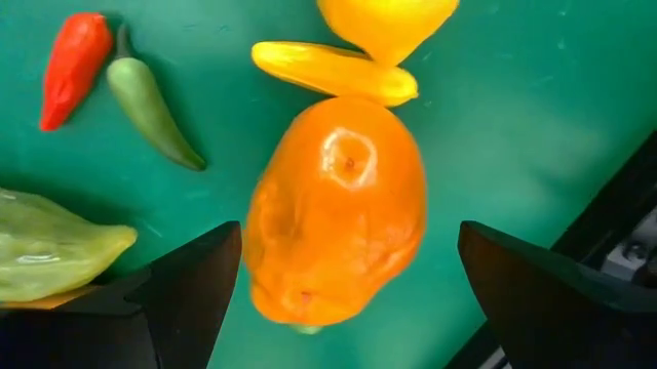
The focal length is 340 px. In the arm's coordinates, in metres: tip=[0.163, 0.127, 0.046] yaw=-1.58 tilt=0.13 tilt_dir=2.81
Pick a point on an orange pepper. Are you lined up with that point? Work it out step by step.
Orange pepper: at (337, 209)
Going straight down, the gripper lands at: (358, 238)
Error right in the picture: about -0.007 m
Error up in the picture: about 0.011 m
Picture right, in the arm's axes = (cos(yaw), sin(yaw)) = (cos(-1.58), sin(-1.58)) = (-0.009, -1.000)
Picture up, in the arm's axes = (-sin(yaw), cos(yaw)) = (1.000, -0.009)
Move = error right * picture right + error up * picture up = -0.007 * (-0.009, -1.000) + 0.011 * (1.000, -0.009) = (0.011, 0.007) m
Target = tip + move = (0.163, 0.127) + (0.011, 0.007) = (0.174, 0.134) m
Distance to move = sqrt(0.011^2 + 0.007^2) = 0.013 m
Lined up (within 0.02 m)? 0.013 < 0.02, so yes
